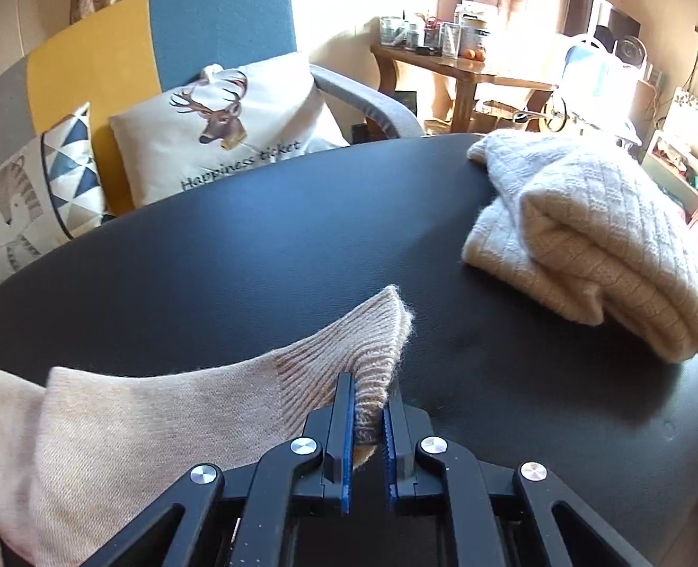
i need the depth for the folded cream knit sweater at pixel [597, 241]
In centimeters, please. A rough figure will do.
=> 19
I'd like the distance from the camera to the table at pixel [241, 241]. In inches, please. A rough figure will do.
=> 11
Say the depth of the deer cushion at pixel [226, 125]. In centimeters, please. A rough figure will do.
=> 60
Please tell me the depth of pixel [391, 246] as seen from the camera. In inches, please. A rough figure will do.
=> 11
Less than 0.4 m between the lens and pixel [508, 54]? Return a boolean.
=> False
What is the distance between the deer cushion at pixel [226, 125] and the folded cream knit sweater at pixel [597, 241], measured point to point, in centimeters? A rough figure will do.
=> 68
